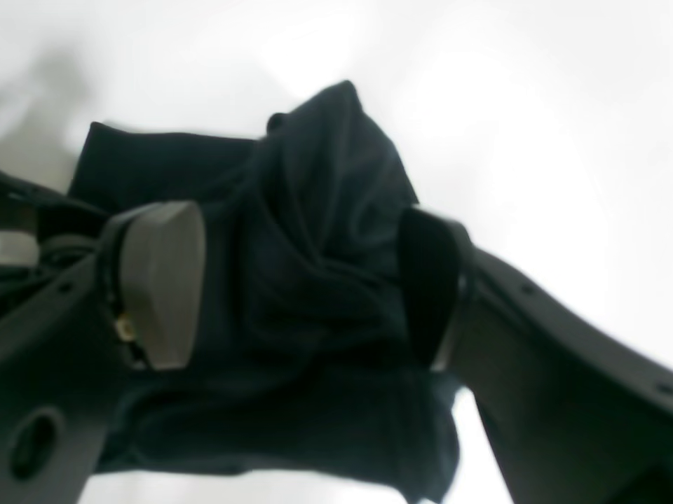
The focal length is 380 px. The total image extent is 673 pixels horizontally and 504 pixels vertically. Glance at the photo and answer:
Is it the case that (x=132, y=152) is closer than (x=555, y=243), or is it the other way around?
(x=132, y=152)

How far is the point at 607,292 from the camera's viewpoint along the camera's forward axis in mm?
301

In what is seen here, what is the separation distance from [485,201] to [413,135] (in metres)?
0.071

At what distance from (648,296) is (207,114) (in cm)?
34.9

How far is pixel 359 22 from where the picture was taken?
11.65 inches

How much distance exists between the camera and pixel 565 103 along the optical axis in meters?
0.322

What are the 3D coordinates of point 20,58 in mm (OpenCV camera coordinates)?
(-211, -130, 235)

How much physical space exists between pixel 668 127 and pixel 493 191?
171 mm

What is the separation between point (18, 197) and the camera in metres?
0.168

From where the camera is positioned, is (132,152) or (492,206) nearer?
(132,152)

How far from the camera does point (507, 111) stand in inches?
12.19

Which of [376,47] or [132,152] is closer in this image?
[132,152]

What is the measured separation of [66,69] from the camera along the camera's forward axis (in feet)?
0.790

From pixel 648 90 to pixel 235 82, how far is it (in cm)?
33.6

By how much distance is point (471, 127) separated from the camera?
11.83 inches

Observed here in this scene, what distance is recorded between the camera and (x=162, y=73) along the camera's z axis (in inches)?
10.03

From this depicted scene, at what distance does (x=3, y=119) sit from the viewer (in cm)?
22.7

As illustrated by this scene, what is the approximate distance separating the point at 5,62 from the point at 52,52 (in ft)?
0.100

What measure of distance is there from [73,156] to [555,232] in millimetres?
341

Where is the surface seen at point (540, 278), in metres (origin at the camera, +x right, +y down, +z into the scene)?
(0.145, 0.019, 0.291)

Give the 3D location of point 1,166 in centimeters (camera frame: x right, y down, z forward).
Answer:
(-21.2, -5.4, 22.2)
